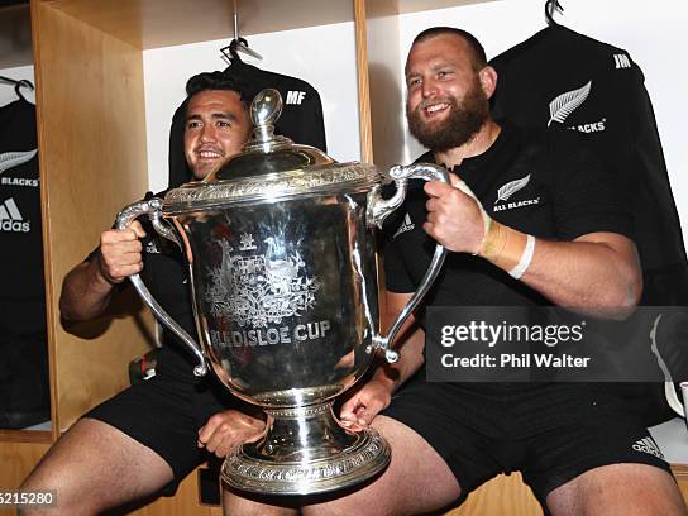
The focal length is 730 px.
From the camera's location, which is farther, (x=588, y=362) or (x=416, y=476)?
(x=588, y=362)

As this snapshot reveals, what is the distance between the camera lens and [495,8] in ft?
6.00

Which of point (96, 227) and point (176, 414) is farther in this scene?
point (96, 227)

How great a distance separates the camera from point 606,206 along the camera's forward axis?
1274 millimetres

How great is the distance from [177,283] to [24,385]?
19.4 inches

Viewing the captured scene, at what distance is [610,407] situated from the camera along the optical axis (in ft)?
4.09

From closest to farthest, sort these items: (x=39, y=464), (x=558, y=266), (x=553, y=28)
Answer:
(x=558, y=266), (x=39, y=464), (x=553, y=28)

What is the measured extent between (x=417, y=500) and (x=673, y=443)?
1.72 ft

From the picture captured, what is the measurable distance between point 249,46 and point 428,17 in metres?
0.50

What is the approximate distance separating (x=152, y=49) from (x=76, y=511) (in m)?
1.30

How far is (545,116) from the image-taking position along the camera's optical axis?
167 centimetres

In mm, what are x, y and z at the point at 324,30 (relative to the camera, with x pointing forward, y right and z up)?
(1955, -52, 607)

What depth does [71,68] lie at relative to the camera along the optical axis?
1.75 m

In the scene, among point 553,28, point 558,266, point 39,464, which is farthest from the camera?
point 553,28

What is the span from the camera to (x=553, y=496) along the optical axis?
1.16m

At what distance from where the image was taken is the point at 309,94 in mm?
1786

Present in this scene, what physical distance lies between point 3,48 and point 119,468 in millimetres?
1313

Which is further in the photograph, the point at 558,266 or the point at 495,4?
the point at 495,4

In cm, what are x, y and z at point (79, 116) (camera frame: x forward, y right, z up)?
(176, -64, 34)

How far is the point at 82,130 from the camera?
1.78 metres

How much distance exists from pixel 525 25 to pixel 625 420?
1042 mm

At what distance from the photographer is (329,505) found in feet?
3.73

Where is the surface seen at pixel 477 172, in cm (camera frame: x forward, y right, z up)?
(144, 26, 17)
